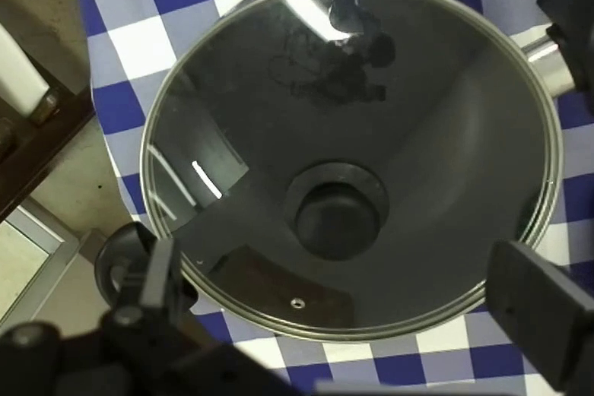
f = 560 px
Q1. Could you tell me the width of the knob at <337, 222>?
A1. approx. 4.4 centimeters

